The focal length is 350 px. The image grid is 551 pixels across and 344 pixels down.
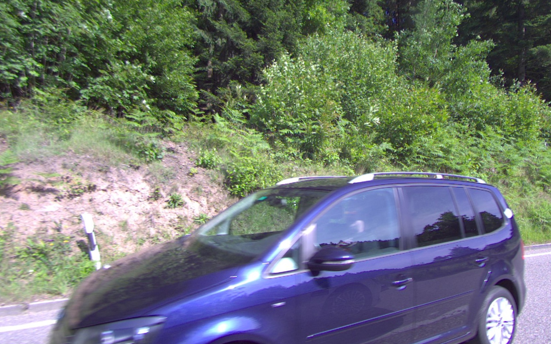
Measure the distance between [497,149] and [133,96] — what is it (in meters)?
13.5

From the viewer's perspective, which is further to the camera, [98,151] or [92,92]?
[92,92]

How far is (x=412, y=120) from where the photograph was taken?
10.3m

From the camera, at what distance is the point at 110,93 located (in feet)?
31.1

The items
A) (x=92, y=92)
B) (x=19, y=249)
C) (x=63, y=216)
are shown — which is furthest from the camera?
(x=92, y=92)

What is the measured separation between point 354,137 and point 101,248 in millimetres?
7075

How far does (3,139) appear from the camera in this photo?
6257mm

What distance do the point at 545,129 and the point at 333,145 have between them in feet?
48.8

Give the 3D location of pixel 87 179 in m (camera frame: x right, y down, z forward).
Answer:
(-3.27, 0.13, 6.20)

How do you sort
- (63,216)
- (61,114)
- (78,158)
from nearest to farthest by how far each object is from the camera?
(63,216) < (78,158) < (61,114)

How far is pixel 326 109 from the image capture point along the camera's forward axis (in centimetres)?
999

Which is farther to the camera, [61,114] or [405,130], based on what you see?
[405,130]

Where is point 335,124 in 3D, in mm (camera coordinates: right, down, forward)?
(1871, -1416, 10812)

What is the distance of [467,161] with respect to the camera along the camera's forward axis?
418 inches

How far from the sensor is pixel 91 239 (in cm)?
532

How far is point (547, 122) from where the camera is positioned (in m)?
17.9

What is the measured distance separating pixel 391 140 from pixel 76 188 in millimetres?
8428

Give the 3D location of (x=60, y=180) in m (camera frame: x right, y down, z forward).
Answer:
(-3.60, 0.15, 6.00)

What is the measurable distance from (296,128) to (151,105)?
16.3 ft

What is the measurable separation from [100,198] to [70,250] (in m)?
1.20

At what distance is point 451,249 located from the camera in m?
2.52

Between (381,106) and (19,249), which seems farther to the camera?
(381,106)

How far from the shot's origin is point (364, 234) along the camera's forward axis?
4361 millimetres
